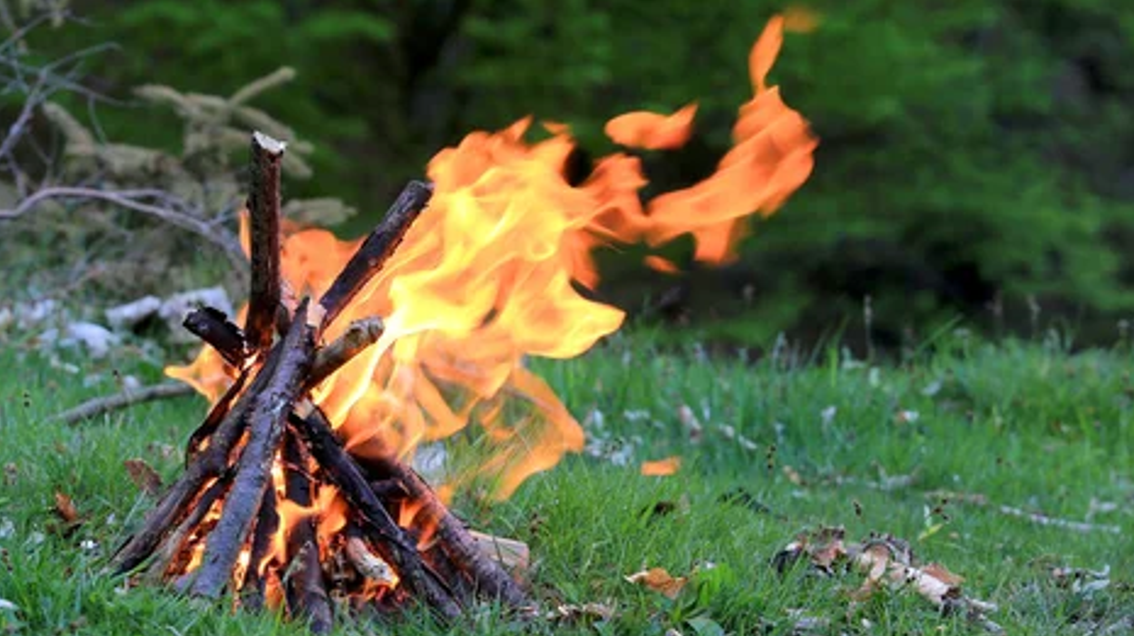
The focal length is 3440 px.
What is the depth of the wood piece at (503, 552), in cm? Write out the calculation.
Edge pixels: (470, 531), (527, 577)
Real size: about 16.6 cm
Size in the image = sqrt((527 - 470)^2 + (577 - 531)^2) = 73 px
Depth = focal length * real size / size in the image = 3440 * 16.6 / 73 = 782.2 cm
